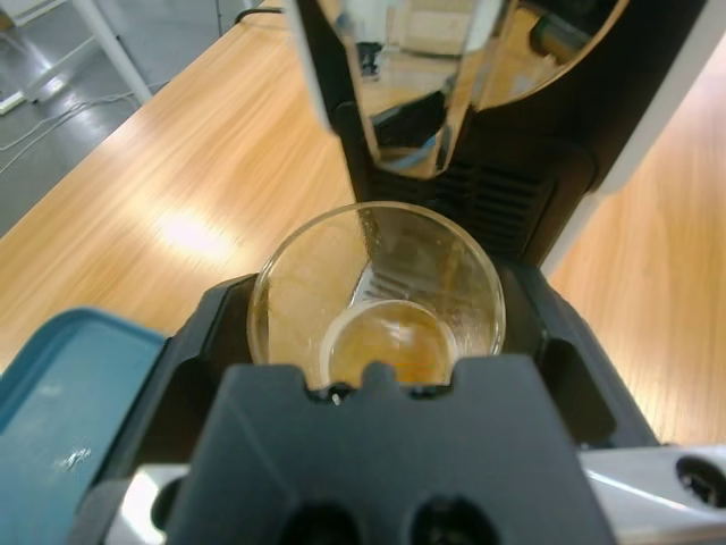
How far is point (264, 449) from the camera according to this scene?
1.86 inches

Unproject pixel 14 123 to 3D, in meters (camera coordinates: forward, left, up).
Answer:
(1.798, 2.002, 0.961)

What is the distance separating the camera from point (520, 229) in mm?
128

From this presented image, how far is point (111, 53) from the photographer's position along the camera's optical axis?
3.862 ft

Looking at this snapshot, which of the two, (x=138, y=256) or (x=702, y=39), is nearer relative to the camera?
(x=702, y=39)

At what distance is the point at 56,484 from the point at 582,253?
13.44 inches

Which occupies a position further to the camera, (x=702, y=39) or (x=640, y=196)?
(x=640, y=196)

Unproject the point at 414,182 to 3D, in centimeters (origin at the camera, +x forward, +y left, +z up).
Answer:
(12.8, -1.7, 4.3)

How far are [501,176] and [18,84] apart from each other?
114.44 inches

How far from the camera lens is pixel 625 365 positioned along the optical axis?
0.598 ft

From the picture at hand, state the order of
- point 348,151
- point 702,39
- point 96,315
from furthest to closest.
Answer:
point 96,315 > point 348,151 > point 702,39

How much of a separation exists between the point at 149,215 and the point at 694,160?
1.392 feet

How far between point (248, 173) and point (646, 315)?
30.2cm

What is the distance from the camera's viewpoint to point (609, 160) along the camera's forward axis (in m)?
0.09

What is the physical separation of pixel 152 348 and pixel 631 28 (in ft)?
0.85

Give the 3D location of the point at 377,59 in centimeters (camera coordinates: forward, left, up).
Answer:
(6.5, -0.1, 4.5)

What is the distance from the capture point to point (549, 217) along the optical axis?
0.12 m

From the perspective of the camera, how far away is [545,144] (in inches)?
3.73

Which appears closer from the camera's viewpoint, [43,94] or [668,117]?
[668,117]

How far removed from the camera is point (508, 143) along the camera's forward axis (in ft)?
0.33

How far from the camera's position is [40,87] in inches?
73.60

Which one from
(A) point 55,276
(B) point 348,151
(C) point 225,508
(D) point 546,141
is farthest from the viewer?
(A) point 55,276

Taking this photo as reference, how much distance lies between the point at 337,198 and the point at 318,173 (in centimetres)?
3.4
